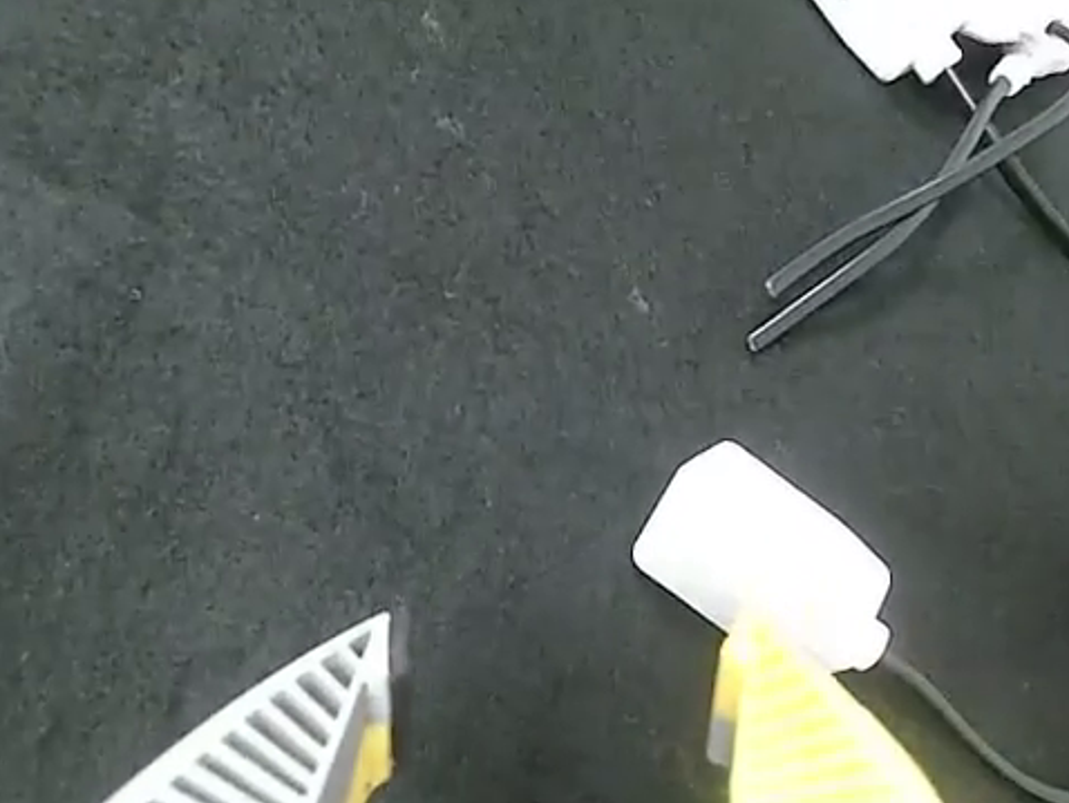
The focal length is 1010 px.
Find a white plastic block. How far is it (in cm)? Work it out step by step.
Position in the image: (734, 540)
Endpoints: (666, 490), (885, 649)
Apparent size = sqrt((885 - 666)^2 + (649 - 490)^2) = 271 px
Physical size ≈ 5.6 cm
Depth = focal length * physical size / apparent size = 1010 * 5.6 / 271 = 20.9 cm
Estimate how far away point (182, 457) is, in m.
0.20
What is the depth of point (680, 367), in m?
0.24
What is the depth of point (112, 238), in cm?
21.4
